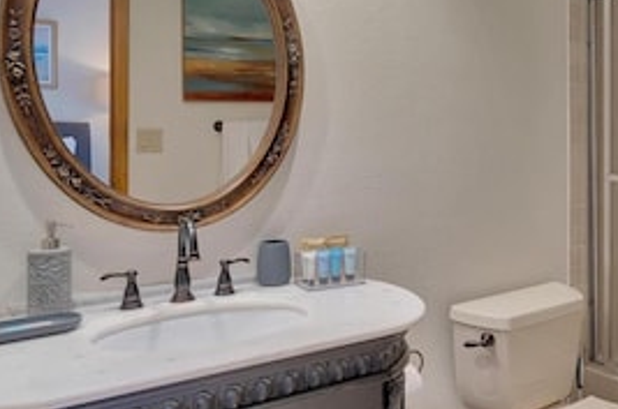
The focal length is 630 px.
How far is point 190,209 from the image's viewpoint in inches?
66.8

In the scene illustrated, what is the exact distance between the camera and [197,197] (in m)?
1.71

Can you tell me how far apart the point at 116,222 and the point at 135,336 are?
279 mm

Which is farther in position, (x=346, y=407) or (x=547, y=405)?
(x=547, y=405)

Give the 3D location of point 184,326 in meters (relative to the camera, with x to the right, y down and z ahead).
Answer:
(-0.26, 0.27, 1.59)

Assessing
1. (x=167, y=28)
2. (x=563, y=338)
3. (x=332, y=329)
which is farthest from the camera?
(x=563, y=338)

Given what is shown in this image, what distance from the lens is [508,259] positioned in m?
2.18

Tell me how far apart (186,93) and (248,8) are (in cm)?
28

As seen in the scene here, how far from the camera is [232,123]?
5.70 ft

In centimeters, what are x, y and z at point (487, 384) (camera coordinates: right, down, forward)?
(58, 58, 199)

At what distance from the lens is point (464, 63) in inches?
80.4

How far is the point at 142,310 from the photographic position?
61.9 inches

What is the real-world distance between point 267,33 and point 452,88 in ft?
2.16

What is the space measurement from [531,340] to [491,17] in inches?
43.9

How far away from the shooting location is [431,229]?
6.66 ft

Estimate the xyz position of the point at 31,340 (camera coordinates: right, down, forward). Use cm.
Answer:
(-52, 26, 142)

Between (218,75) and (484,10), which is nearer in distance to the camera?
(218,75)

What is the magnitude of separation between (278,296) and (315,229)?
10.6 inches

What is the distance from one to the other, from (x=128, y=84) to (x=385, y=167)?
2.44 feet

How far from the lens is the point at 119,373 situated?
3.85 ft

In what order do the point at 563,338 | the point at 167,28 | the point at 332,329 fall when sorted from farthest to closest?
the point at 563,338 → the point at 167,28 → the point at 332,329

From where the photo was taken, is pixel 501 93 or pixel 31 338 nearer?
pixel 31 338

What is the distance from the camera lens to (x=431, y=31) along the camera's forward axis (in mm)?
1974
